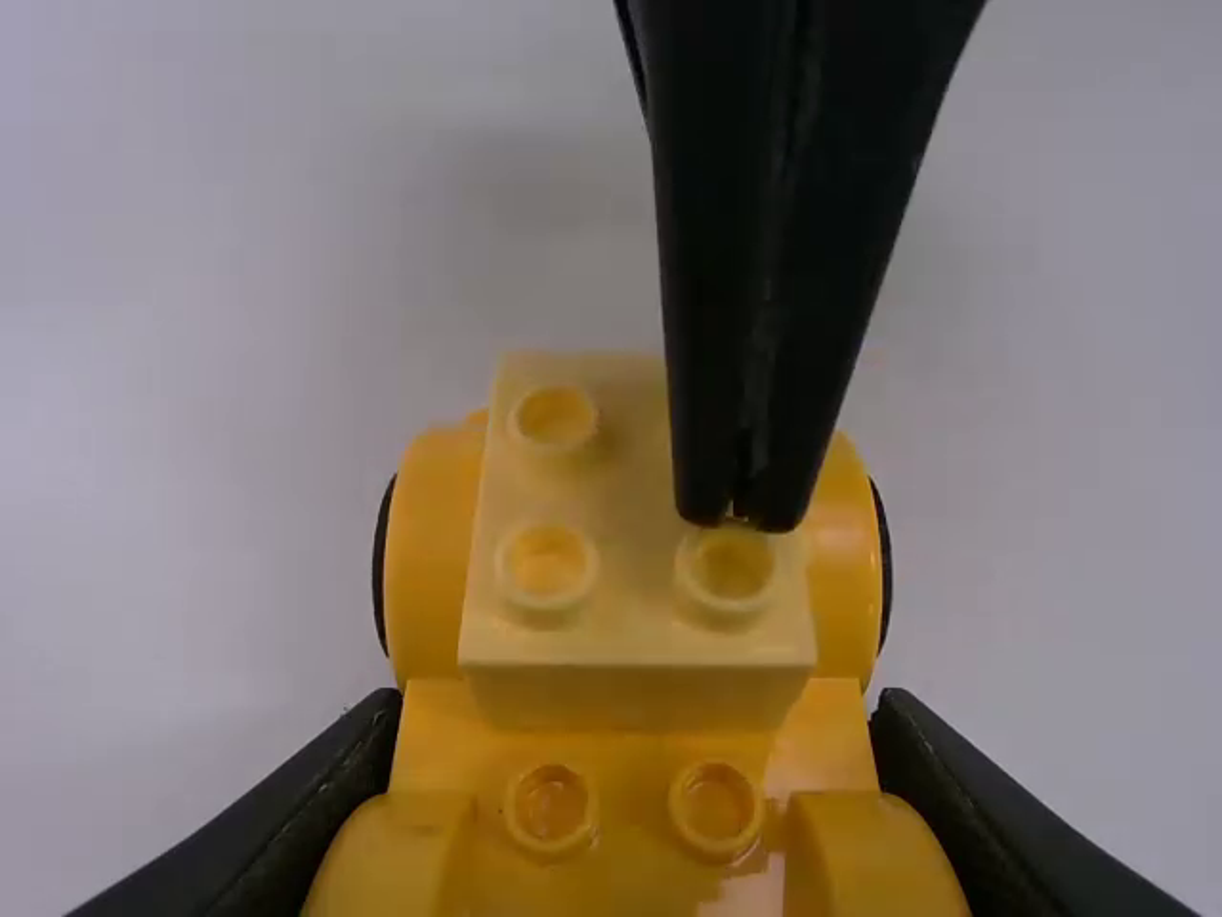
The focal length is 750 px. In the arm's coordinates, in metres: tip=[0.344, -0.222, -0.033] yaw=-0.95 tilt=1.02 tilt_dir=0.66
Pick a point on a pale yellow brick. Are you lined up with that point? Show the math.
Pale yellow brick: pixel (621, 488)
Spot straight below the gripper: (631, 736)
Gap right in the picture ≈ 0.001 m
Gap up in the picture ≈ 0.015 m
Picture right, in the arm's axes = (cos(yaw), sin(yaw)) = (cos(-0.95), sin(-0.95)) = (0.582, -0.813)
Picture up, in the arm's axes = (-sin(yaw), cos(yaw)) = (0.813, 0.582)
Move = gap right × picture right + gap up × picture up = 0.001 × (0.582, -0.813) + 0.015 × (0.813, 0.582) = (0.013, 0.008) m
Goal = tip + move = (0.344, -0.222) + (0.013, 0.008) = (0.357, -0.214) m
Distance to move = √(0.013² + 0.008²) = 0.015 m
Lined up (within 0.02 m)? 0.015 < 0.02, so yes
